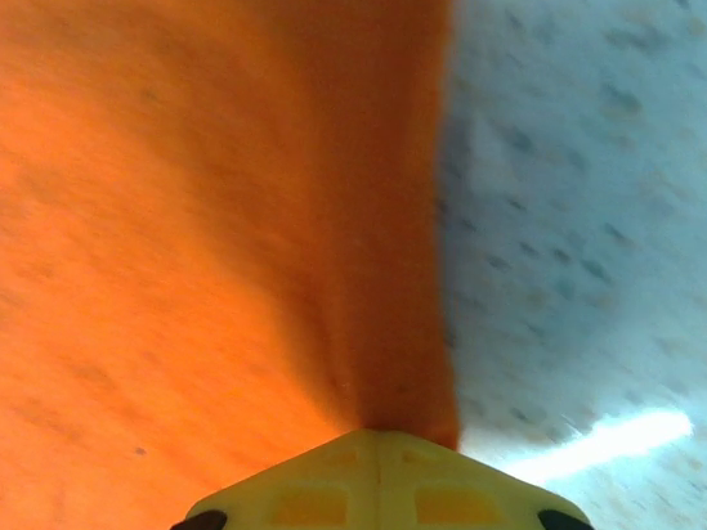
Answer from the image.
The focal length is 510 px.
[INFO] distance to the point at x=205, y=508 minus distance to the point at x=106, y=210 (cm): -4
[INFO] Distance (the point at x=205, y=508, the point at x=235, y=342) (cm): 5
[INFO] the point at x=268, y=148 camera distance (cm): 9
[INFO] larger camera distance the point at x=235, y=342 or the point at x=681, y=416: point at x=235, y=342
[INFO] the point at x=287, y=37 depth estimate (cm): 8
